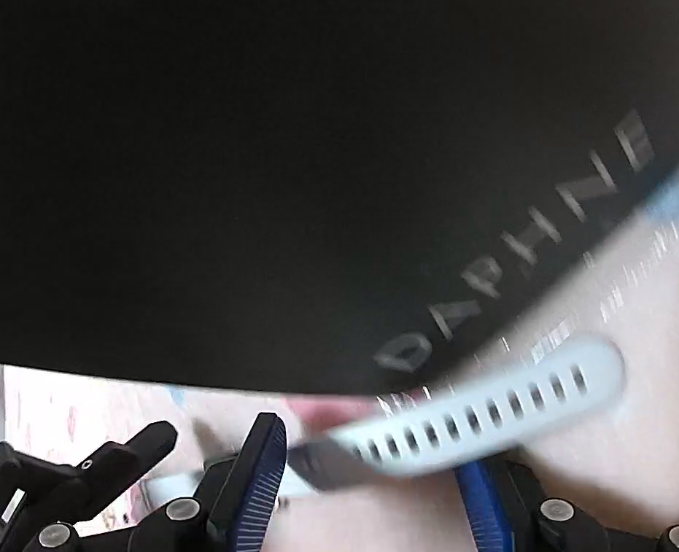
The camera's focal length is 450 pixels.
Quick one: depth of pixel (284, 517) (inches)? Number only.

5.5

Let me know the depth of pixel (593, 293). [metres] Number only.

0.089

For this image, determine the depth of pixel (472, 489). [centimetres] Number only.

8.9

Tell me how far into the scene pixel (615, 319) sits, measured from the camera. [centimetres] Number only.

8.4

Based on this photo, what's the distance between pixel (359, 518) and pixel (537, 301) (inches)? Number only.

3.2

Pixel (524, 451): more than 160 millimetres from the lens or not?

No

